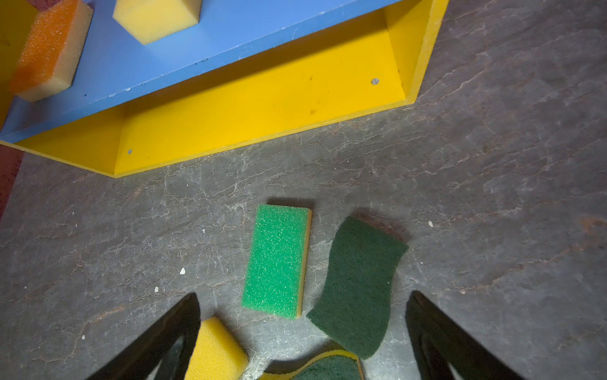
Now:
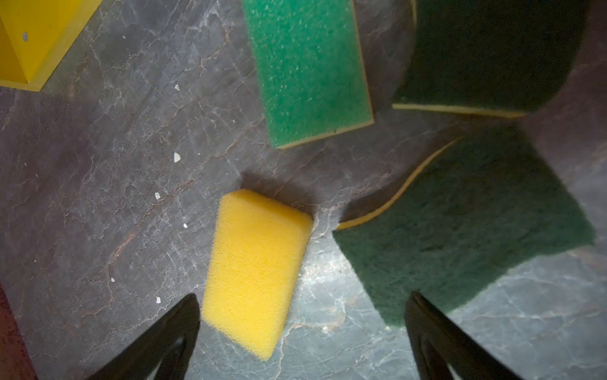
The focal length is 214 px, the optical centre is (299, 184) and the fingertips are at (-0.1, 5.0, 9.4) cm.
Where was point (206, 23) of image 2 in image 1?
[235, 209]
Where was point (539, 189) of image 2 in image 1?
out of view
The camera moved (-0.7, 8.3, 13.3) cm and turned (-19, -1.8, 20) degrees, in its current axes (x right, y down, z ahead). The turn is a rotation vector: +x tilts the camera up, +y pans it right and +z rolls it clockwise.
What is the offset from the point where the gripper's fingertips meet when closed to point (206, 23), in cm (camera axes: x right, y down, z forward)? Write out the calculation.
Same point in image 1: (235, 209)
Lens distortion: small, but non-square pixels can throw off triangulation
Estimated depth ≈ 17.5 cm
Right of the camera ≈ -7.6 cm
Down from the camera ≈ -12.4 cm
Offset = (right, down, depth) - fingertips = (-7.6, -12.4, 17.5) - (-0.1, 5.0, 9.4) = (-7.5, -17.4, 8.1) cm
Between the fingers? no
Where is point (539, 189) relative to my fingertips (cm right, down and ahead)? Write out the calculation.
Same point in image 1: out of view, so can't triangulate
Estimated depth ≈ 10.1 cm
Right of the camera = (x - centre x) * depth / focal length = (539 - 299) * 10.1 / 214 = 11.3 cm
Down from the camera = (y - centre y) * depth / focal length = (189 - 184) * 10.1 / 214 = 0.2 cm
Offset = (right, down, depth) - fingertips = (11.3, 0.2, 10.1) - (-0.1, 5.0, 9.4) = (11.4, -4.8, 0.7) cm
Between the fingers? no
